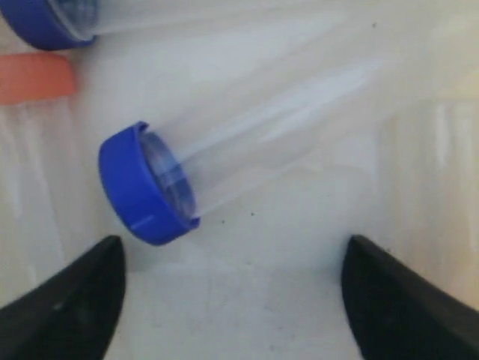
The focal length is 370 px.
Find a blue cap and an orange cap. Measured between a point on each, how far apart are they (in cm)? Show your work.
Blue cap: at (147, 208), depth ≈ 9.0 cm
Orange cap: at (35, 76), depth ≈ 10.2 cm
Gap across the image ≈ 4.8 cm
Depth gap = 10.2 - 9.0 = 1.2 cm
Total distance = sqrt(gap across the image^2 + depth gap^2) = sqrt(4.8^2 + 1.2^2) = 4.9 cm
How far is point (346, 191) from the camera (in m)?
0.119
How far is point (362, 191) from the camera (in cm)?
11.8
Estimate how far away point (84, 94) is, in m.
0.119
